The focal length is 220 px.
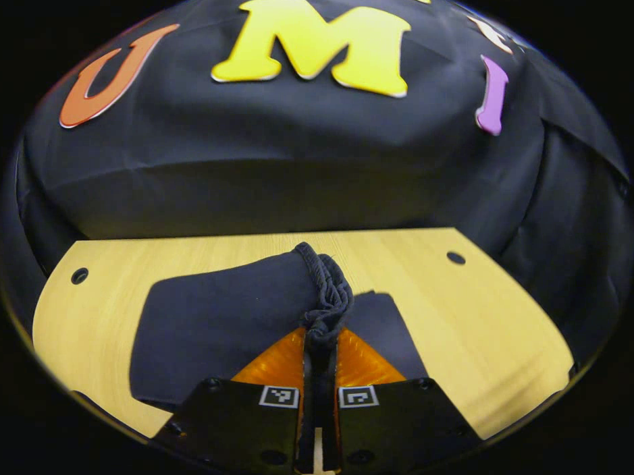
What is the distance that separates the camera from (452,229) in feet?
1.792

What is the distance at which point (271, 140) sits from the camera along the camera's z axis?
1.058 ft

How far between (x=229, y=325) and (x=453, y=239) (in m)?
0.548

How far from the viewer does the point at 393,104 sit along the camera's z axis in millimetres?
304

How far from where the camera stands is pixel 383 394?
6.1 centimetres

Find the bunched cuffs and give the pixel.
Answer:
[327, 291]

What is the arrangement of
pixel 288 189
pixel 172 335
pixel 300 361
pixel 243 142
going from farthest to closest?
pixel 288 189 → pixel 243 142 → pixel 172 335 → pixel 300 361

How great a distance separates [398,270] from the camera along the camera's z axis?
36.6 centimetres

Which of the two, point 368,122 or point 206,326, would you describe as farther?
point 368,122

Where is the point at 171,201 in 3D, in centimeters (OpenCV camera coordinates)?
(-28.6, -8.2, 35.1)

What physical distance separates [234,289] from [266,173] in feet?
0.754

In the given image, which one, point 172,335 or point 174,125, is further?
point 174,125

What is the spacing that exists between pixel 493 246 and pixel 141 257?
1.122m

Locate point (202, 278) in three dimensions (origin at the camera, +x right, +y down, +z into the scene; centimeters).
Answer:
(-16.4, 6.5, 27.5)

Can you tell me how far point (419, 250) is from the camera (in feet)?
1.407

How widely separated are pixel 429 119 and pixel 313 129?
23.6cm

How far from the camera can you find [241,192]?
1.225 feet

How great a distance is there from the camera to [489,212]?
0.540 metres
